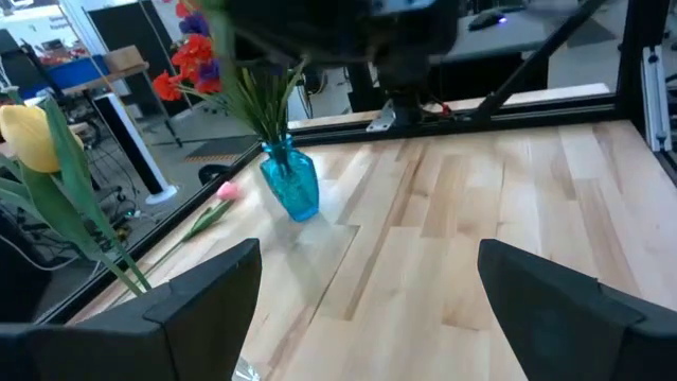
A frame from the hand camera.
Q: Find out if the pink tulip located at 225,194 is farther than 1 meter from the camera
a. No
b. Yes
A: a. No
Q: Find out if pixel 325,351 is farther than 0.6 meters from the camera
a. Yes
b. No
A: b. No
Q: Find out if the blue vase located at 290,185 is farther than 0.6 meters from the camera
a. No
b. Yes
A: a. No
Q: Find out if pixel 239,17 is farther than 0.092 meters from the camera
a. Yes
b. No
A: a. Yes
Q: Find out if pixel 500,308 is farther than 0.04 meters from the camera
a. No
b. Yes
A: b. Yes
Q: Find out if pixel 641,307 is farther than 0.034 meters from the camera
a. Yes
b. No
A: a. Yes
